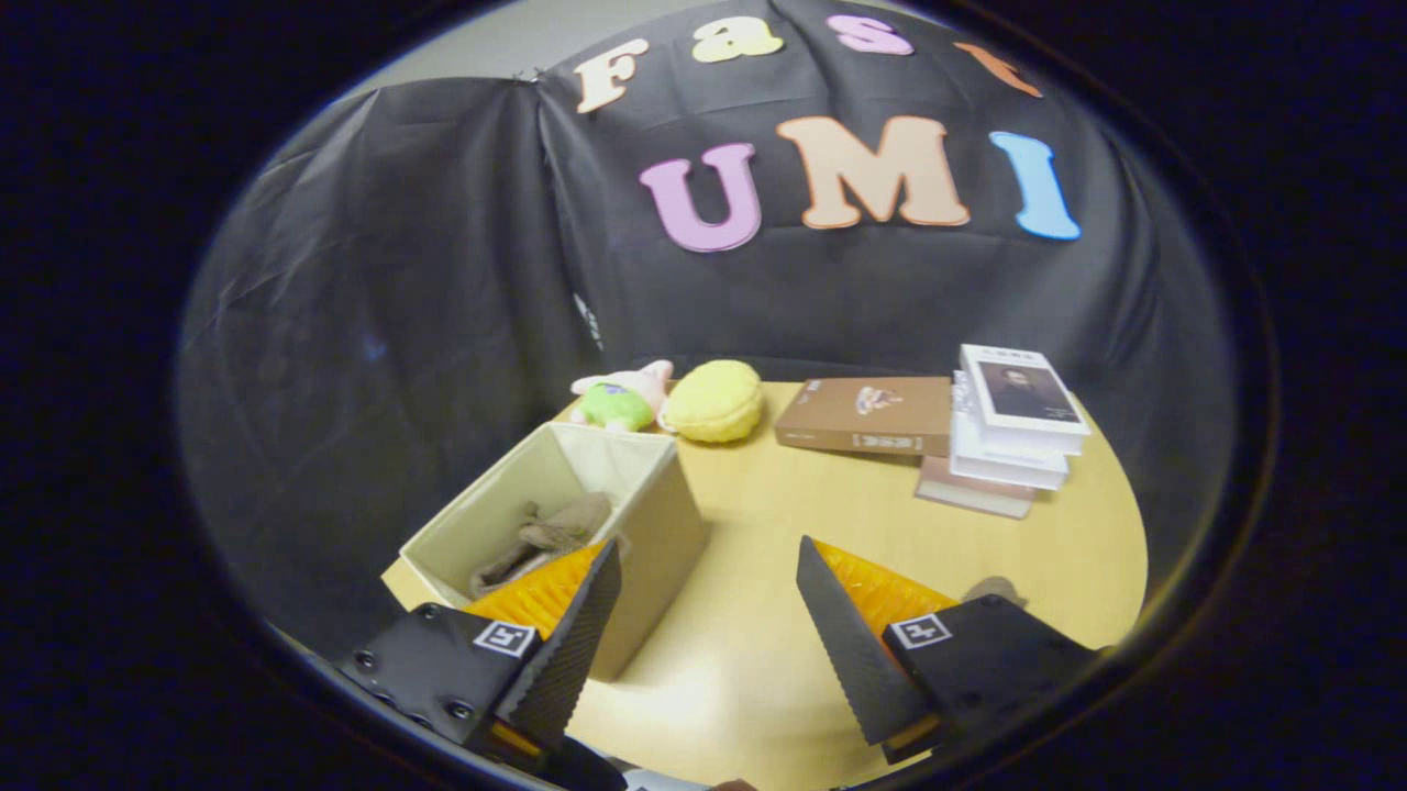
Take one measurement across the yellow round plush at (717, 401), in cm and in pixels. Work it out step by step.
Physical span: about 15.1 cm
Edges: (668, 401), (762, 401)
Span in pixels = 762 - 668 = 94 px
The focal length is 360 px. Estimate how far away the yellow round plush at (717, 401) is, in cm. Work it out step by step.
Depth = focal length * physical span / span in pixels = 360 * 15.1 / 94 = 57.8 cm
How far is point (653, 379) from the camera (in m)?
0.71
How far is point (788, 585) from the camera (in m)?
0.35
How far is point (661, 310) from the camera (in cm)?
97.1
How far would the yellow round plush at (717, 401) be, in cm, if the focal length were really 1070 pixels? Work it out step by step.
Depth = focal length * physical span / span in pixels = 1070 * 15.1 / 94 = 171.9 cm
